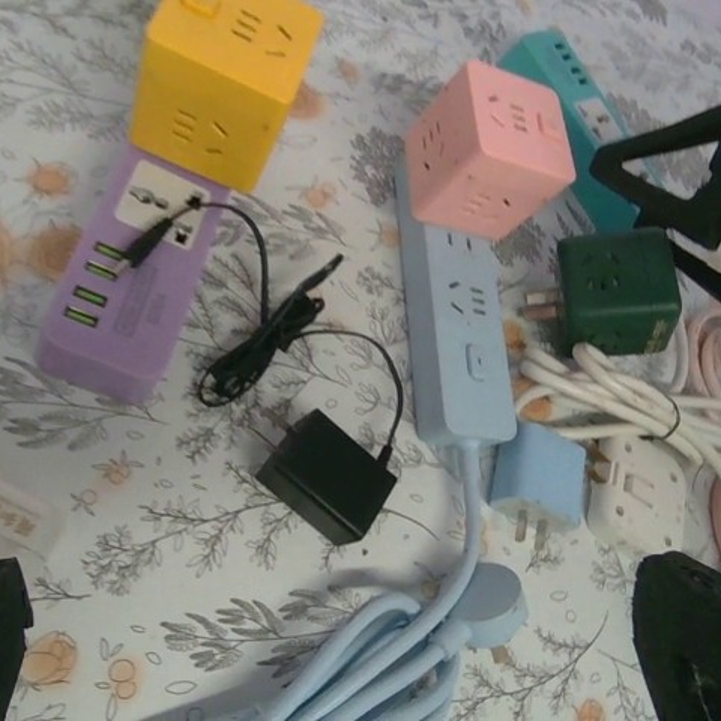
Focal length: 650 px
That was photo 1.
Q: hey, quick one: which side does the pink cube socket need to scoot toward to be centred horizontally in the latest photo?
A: left
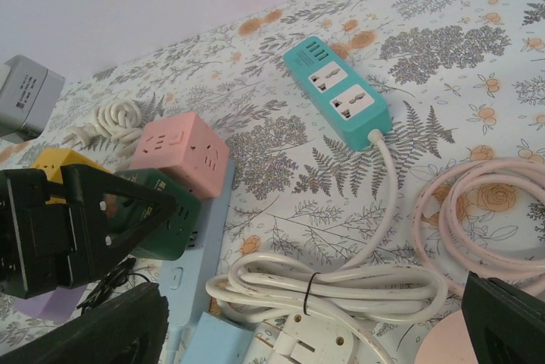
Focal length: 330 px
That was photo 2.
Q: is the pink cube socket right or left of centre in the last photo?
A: left
